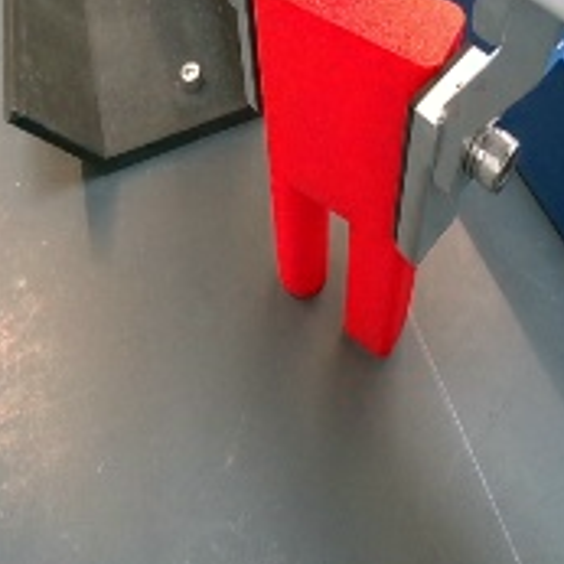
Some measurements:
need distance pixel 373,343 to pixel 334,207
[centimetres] I get 5.0 cm.
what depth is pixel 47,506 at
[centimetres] Depth: 17.5 cm.
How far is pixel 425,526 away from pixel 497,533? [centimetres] approx 2.2 cm
